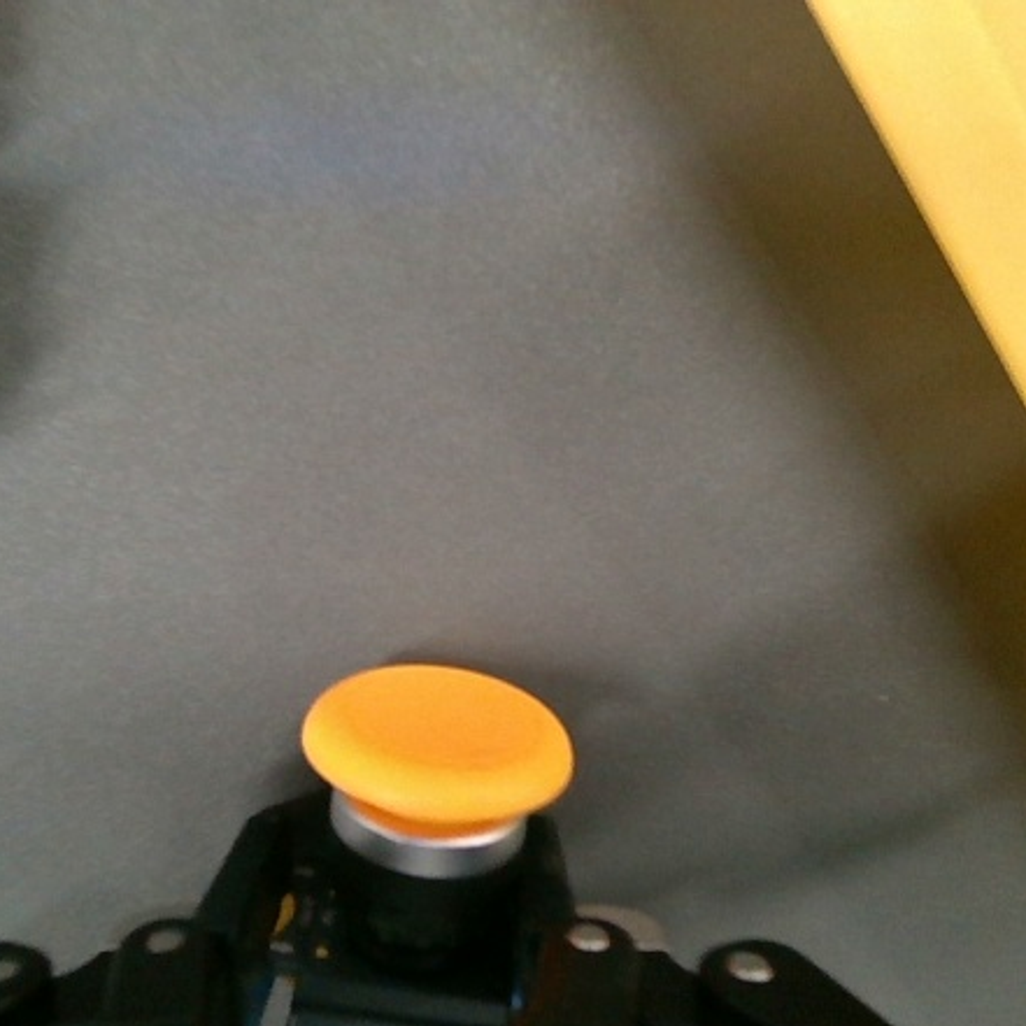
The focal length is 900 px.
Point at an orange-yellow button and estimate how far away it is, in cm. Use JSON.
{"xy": [436, 750], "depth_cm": 12.8}
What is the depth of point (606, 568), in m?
0.15
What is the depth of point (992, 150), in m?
0.10
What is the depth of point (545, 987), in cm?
10.3
